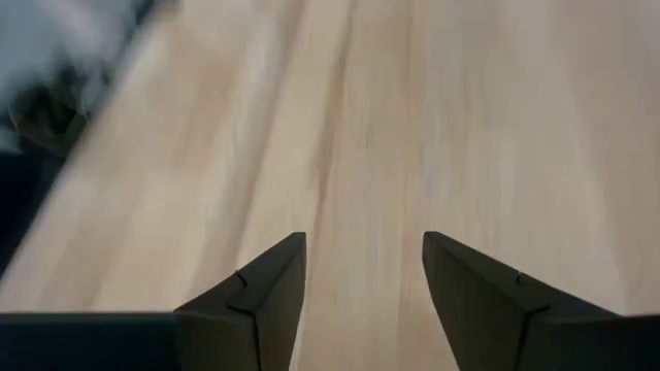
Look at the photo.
Q1. Point (155,170) vs point (619,147): is the first one nearer the camera? True or false?
A1. false

Q2. So how far away from us is point (270,15) in this picture?
A2. 334 mm

Q3. Compute the depth of point (171,144) in camera coordinates.
A3. 269 mm

Q4. What's the depth to point (260,121)?
A4. 257 mm

Q5. What's the depth to point (72,91)?
A5. 304 mm

Q6. dist point (171,144) to point (260,121)?
A6. 78 mm

Q7. Can you tell how far point (58,247) is from the camera?
A7. 241 mm

